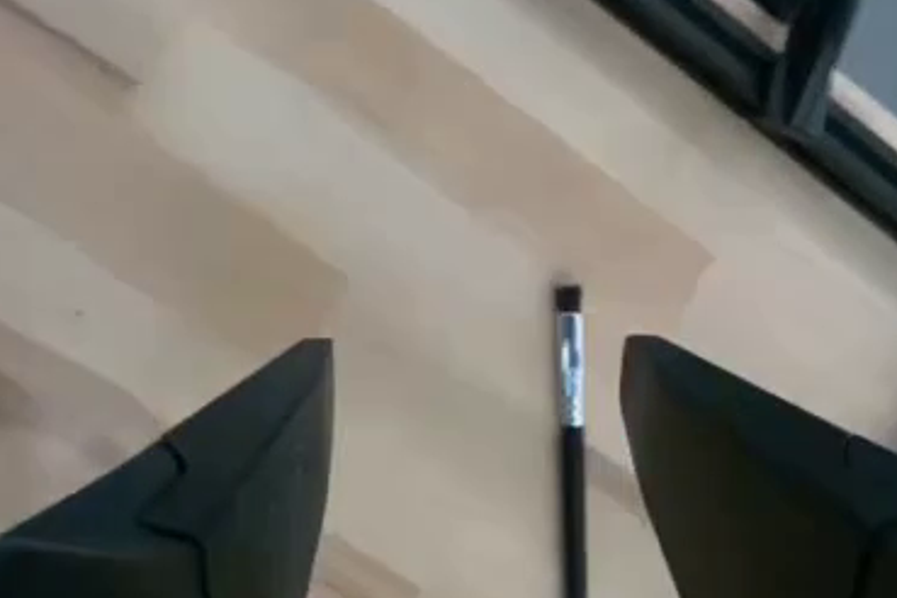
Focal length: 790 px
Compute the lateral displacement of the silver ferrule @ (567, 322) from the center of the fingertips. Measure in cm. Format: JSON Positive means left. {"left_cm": -4.4}
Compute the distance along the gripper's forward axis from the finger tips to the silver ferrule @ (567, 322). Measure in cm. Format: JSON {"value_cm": 17.4}
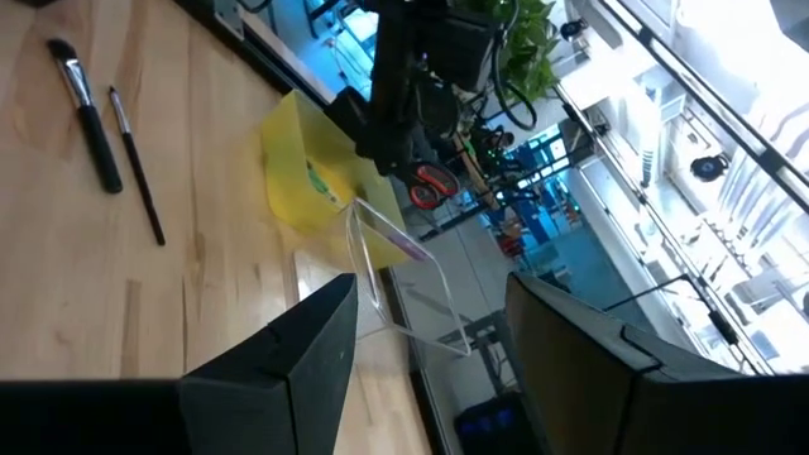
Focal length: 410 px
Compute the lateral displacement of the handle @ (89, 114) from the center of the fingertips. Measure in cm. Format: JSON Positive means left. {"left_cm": 25.3}
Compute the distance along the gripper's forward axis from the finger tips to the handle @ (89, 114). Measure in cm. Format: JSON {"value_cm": 22.7}
